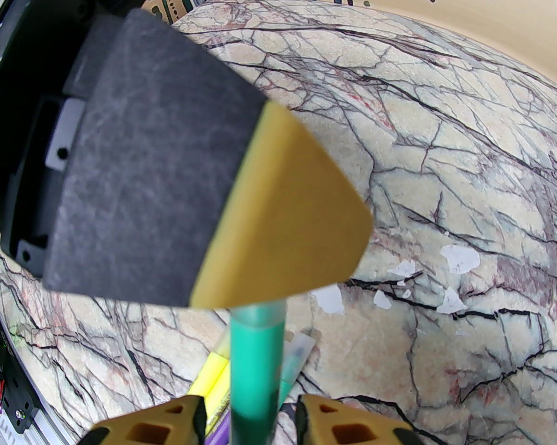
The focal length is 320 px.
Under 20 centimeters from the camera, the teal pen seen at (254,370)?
yes
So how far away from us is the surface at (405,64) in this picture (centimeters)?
32.8 centimeters
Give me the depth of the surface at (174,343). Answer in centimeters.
22.6 centimeters
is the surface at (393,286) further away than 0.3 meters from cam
no
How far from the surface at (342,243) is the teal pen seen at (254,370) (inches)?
1.7 inches
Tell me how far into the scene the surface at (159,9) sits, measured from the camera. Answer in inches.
21.2 inches
